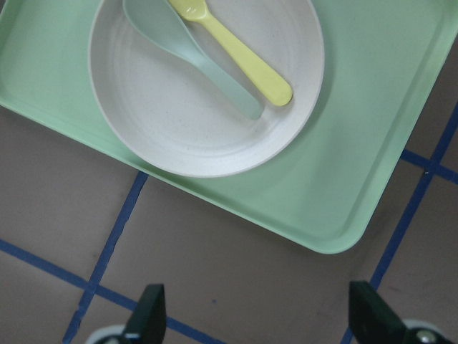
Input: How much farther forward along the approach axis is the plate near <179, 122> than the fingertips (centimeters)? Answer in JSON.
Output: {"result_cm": 15.5}
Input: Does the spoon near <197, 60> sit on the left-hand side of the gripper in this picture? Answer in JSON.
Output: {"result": true}
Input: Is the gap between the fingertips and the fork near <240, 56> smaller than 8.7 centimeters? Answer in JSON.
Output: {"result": false}
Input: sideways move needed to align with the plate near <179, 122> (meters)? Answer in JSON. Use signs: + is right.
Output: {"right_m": -0.060}
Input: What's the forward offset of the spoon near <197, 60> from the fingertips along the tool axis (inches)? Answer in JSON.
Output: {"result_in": 6.3}
